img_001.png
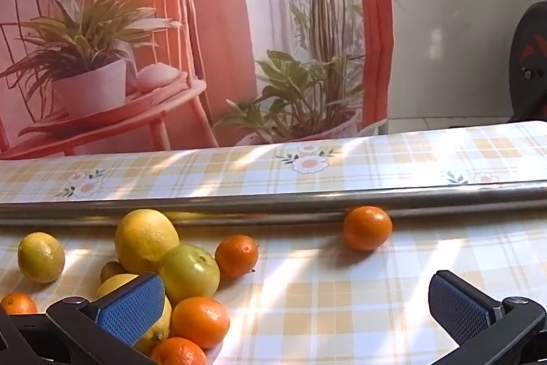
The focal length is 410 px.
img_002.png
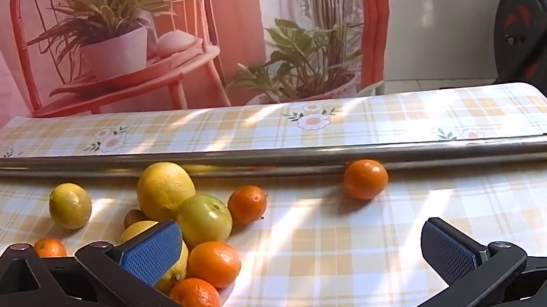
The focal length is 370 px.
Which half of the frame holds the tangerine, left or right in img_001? right
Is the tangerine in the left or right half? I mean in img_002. right
